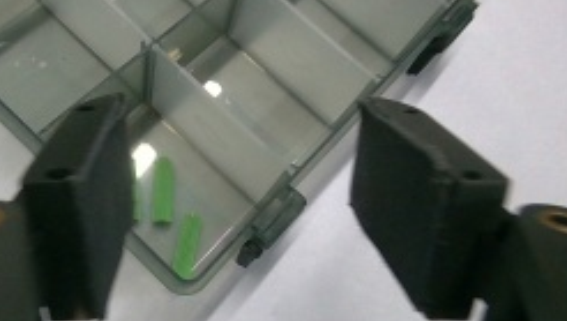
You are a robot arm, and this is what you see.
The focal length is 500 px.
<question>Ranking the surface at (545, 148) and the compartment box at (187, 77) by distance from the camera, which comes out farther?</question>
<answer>The surface at (545, 148) is more distant.</answer>
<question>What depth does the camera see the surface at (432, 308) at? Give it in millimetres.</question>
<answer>Estimated at 89 millimetres.</answer>
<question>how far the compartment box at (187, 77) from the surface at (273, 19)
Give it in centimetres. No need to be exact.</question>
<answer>Straight line: 5 centimetres.</answer>
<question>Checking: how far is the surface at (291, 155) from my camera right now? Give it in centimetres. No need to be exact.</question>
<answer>Looks like 21 centimetres.</answer>
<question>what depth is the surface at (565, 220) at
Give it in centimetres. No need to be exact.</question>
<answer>The camera is 8 centimetres from the surface at (565, 220).</answer>
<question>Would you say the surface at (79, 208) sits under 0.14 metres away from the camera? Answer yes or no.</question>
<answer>Yes.</answer>
